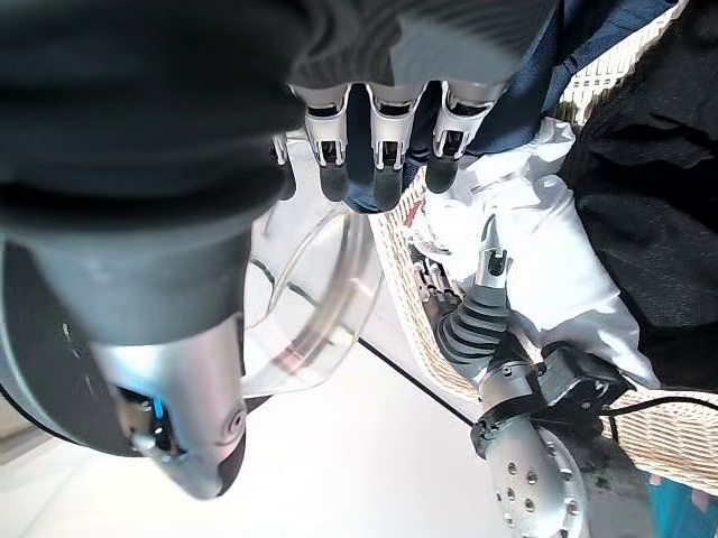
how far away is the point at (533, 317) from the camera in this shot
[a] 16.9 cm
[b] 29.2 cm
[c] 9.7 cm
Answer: [b]
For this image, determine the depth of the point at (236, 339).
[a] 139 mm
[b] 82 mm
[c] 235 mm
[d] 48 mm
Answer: [b]
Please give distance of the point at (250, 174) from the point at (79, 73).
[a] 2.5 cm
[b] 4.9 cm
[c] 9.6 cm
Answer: [a]
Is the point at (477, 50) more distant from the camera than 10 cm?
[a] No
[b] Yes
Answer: [a]
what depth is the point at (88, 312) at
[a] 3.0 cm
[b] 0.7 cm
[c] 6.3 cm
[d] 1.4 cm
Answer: [c]
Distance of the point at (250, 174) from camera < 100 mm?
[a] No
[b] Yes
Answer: [b]
